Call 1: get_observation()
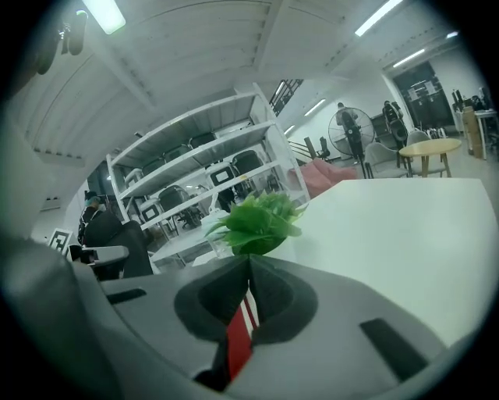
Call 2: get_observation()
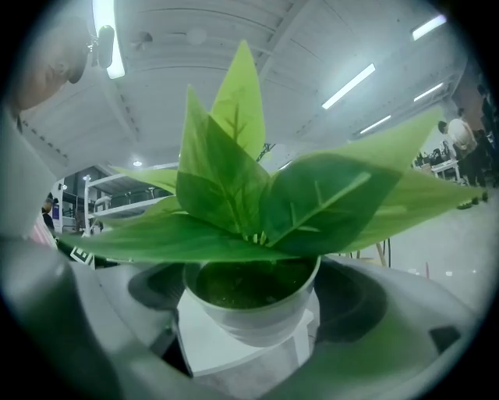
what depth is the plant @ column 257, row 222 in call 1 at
roughly 14.0 centimeters

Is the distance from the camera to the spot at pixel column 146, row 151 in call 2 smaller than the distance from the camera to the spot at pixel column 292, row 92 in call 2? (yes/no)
no

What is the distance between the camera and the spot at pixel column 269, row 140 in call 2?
roughly 270.5 centimeters

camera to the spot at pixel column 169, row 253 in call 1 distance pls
roughly 103.3 centimeters

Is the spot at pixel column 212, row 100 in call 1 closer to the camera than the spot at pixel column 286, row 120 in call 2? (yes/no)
yes

